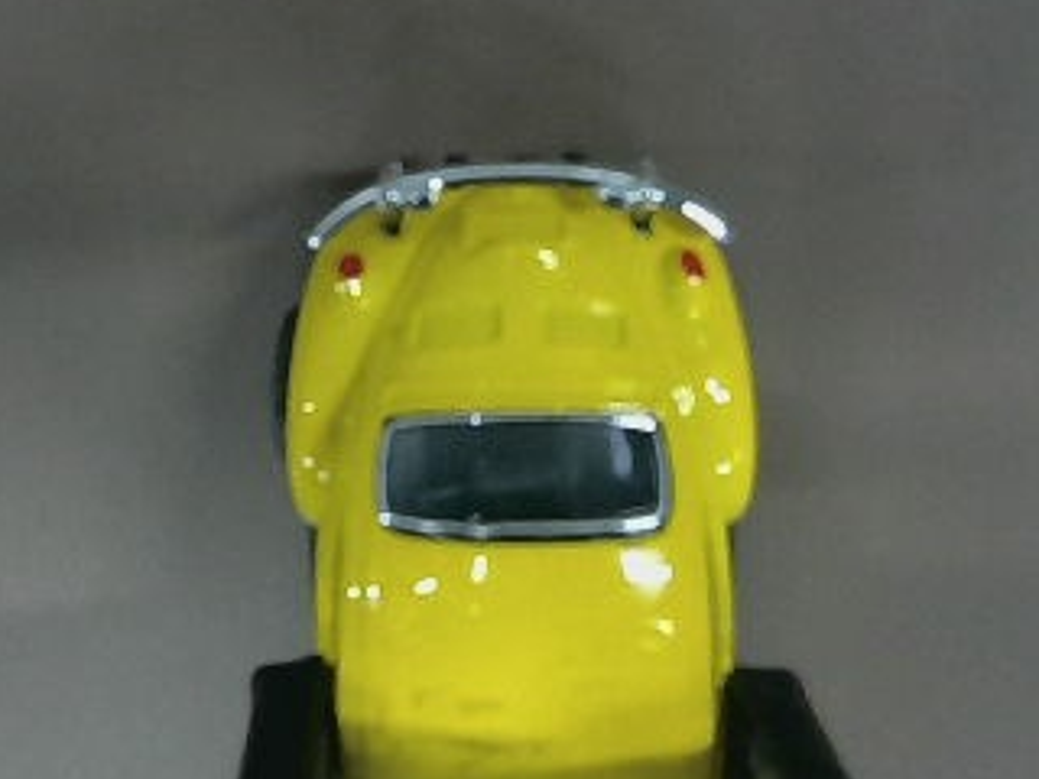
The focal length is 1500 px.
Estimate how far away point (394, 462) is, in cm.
13.9
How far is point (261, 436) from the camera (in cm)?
17.3
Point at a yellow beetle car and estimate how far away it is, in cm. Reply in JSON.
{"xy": [514, 368], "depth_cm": 14.0}
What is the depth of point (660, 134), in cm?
15.8
